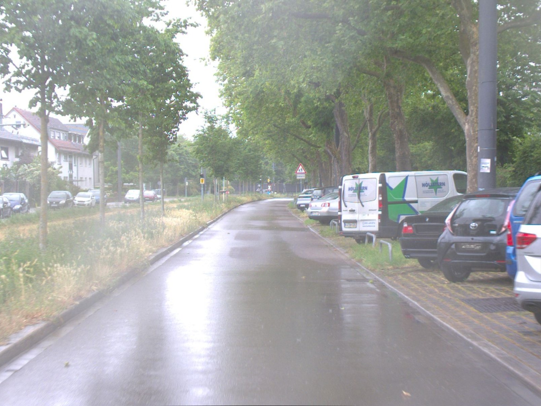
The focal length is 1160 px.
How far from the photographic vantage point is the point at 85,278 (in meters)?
14.7

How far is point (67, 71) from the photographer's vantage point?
17.1 metres

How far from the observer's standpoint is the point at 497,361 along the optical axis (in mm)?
10420

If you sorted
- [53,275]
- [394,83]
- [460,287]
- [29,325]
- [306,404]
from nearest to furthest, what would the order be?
1. [306,404]
2. [29,325]
3. [53,275]
4. [460,287]
5. [394,83]

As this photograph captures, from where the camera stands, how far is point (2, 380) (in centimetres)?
917

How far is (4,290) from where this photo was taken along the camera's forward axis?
12.9 meters

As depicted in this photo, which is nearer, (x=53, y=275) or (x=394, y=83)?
(x=53, y=275)

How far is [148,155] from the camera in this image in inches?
1521

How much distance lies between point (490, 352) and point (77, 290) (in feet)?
18.5

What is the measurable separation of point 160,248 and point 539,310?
14173mm

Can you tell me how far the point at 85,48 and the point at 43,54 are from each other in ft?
2.02

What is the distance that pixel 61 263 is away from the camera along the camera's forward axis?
15.2 meters

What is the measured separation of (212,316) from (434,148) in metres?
51.2

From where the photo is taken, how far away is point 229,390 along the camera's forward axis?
8.82 metres

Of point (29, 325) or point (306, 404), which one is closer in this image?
point (306, 404)

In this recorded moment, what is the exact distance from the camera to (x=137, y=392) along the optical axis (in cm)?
870

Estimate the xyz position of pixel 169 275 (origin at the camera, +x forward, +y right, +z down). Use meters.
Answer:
(20.22, -1.76, 1.25)

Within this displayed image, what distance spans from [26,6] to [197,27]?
49.9ft

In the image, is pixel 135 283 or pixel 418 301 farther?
pixel 135 283

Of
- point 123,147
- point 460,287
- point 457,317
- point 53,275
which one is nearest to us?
point 457,317

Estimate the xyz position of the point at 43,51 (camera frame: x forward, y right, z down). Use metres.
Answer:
(16.58, -3.26, -2.16)

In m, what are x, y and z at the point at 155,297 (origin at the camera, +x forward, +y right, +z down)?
(16.12, -1.61, 1.31)

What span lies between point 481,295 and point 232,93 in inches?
2503
